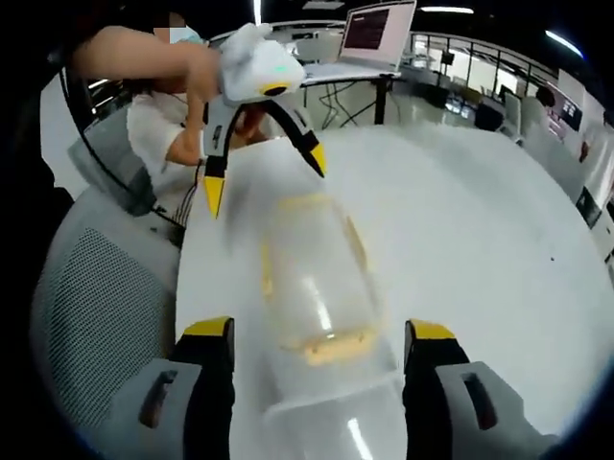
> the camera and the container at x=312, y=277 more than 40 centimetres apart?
No
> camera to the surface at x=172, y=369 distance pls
5.1 centimetres
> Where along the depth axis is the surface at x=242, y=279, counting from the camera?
21.6 centimetres
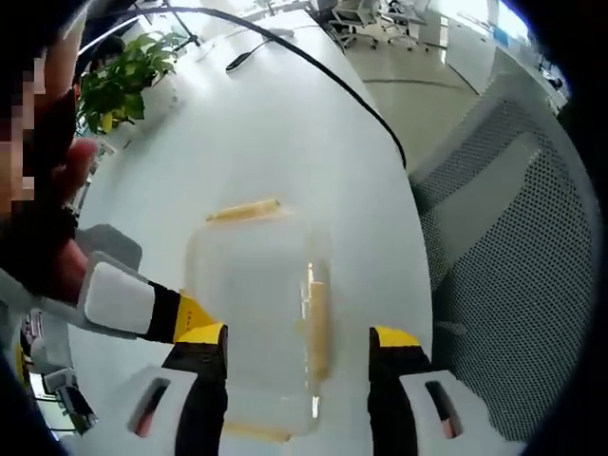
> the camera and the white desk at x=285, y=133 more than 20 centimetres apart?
Yes
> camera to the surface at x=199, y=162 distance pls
29.4 centimetres
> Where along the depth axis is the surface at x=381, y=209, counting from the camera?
20.1 centimetres
